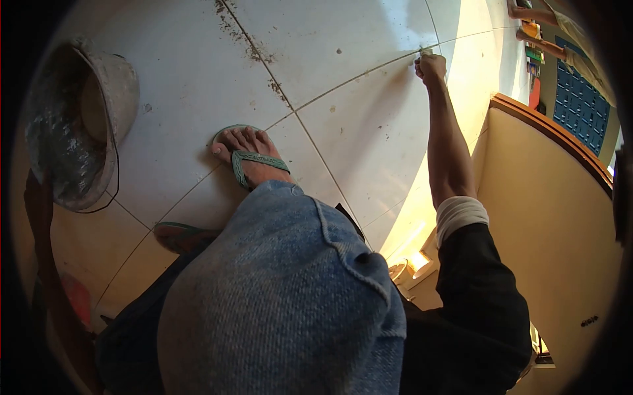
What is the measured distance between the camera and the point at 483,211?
0.710 feet

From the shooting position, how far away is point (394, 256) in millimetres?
1005

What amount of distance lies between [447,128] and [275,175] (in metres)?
0.355

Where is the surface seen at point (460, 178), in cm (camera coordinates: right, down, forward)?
(22.9, -2.7, 27.3)

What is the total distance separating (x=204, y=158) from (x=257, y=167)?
129 millimetres

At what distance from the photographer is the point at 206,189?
42.7 cm

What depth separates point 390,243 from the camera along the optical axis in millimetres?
903

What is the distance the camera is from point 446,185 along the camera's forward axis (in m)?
0.292

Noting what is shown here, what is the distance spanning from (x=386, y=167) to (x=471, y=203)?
15.54 inches

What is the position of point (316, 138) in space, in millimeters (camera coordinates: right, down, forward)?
(-8, -136, 467)

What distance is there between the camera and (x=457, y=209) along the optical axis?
0.773ft

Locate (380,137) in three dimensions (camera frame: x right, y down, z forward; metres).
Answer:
(0.167, -0.163, 0.530)

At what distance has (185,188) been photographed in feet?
1.328

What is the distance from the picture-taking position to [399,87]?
1.515 feet

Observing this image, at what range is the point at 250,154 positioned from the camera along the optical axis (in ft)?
1.240
